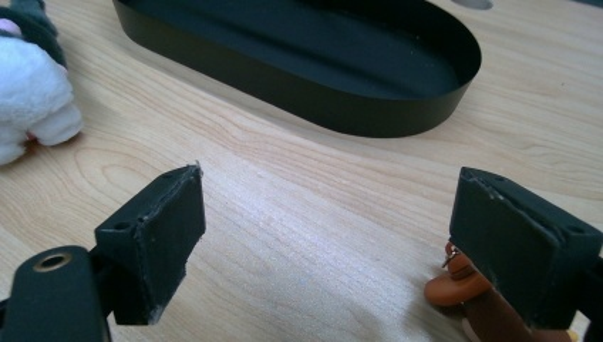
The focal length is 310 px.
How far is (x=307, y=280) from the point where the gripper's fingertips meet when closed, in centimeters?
4.3

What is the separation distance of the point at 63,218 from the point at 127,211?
100 mm

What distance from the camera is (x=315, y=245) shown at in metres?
0.14

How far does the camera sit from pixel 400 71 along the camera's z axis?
23.4 centimetres

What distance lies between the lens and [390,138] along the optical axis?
0.625ft

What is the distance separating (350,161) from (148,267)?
129 millimetres

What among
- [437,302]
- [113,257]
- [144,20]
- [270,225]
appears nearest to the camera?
[113,257]

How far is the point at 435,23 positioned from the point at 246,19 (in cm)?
15.8

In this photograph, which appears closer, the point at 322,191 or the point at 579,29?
the point at 322,191

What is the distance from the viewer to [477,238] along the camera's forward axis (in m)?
0.08

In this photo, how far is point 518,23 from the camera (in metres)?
0.32

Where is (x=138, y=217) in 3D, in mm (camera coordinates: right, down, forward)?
(-35, 10, 67)

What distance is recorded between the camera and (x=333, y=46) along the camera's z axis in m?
0.25

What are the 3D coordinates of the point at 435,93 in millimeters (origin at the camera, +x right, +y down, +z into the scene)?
(97, -56, 220)

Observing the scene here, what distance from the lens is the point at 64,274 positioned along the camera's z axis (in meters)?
0.06

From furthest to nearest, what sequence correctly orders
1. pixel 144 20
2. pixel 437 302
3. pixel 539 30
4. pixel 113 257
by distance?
pixel 539 30, pixel 144 20, pixel 437 302, pixel 113 257

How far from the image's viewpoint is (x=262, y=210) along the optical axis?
0.15 m

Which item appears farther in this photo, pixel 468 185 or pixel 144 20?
pixel 144 20

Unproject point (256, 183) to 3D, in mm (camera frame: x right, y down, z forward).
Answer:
(-23, 6, 161)

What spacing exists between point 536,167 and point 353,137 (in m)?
0.11

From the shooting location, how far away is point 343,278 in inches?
5.22

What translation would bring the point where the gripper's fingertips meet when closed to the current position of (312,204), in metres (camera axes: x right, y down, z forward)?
(-0.003, 0.008, 0.043)

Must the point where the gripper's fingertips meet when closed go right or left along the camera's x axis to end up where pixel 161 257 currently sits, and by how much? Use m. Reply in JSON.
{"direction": "left", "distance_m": 0.041}

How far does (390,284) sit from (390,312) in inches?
0.47

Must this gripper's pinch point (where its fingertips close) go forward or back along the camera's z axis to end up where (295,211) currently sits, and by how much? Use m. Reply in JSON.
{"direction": "forward", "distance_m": 0.040}

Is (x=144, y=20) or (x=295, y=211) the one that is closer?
(x=295, y=211)

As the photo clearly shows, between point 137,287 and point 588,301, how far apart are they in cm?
9.2
